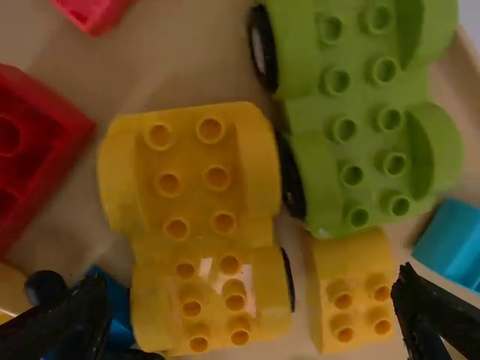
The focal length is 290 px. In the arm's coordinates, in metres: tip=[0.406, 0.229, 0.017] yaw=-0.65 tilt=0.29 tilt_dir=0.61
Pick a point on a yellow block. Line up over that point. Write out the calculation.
Yellow block: at (353, 289)
Spot straight below the gripper: (244, 270)
Offset right in the image ≈ 0.045 m
Offset up in the image ≈ -0.013 m
Image right, in the arm's axes = (cos(yaw), sin(yaw)) = (cos(-0.65), sin(-0.65)) = (0.796, -0.605)
Image up, in the arm's axes = (-sin(yaw), cos(yaw)) = (0.605, 0.796)
Move = offset right × image right + offset up × image up = 0.045 × (0.796, -0.605) + (-0.013) × (0.605, 0.796) = (0.028, -0.038) m
Goal = tip + move = (0.406, 0.229) + (0.028, -0.038) = (0.434, 0.191) m
Distance to move = √(0.028² + (-0.038)²) = 0.047 m
Lined up before the move (within 0.02 m)? 0.047 ≥ 0.02, so no
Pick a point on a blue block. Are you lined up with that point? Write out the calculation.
Blue block: at (453, 243)
Spot straight below the gripper: (244, 270)
Offset right in the image ≈ 0.091 m
Offset up in the image ≈ 0.003 m
Image right, in the arm's axes = (cos(yaw), sin(yaw)) = (cos(-0.65), sin(-0.65)) = (0.796, -0.605)
Image up, in the arm's axes = (-sin(yaw), cos(yaw)) = (0.605, 0.796)
Move = offset right × image right + offset up × image up = 0.091 × (0.796, -0.605) + 0.003 × (0.605, 0.796) = (0.074, -0.053) m
Goal = tip + move = (0.406, 0.229) + (0.074, -0.053) = (0.480, 0.176) m
Distance to move = √(0.074² + (-0.053)²) = 0.091 m
Lined up (within 0.02 m)? 0.091 ≥ 0.02, so no
